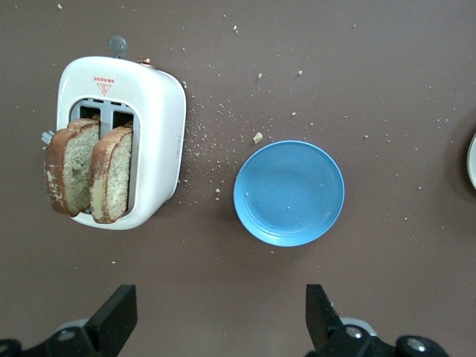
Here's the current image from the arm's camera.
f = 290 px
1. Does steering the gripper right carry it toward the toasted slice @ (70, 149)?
No
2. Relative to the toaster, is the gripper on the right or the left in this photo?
Right
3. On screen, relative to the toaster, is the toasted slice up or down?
Down
